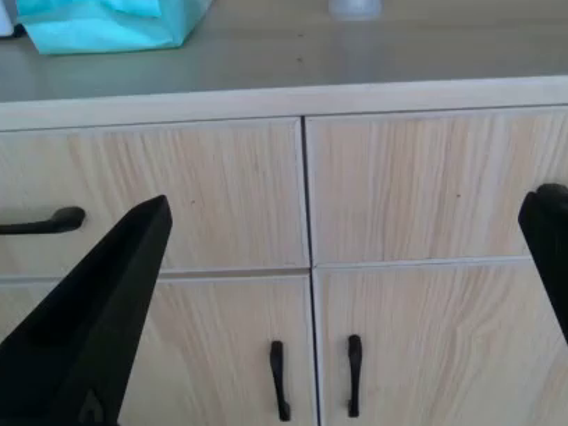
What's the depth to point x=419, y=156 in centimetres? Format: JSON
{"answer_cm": 27.8}
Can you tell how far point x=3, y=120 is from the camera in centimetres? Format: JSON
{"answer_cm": 28.3}
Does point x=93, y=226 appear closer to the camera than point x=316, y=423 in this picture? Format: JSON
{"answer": true}
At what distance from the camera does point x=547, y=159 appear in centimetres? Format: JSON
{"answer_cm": 27.6}
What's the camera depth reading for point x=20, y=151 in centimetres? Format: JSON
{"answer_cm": 28.7}
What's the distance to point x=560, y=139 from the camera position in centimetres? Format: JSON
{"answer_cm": 27.0}
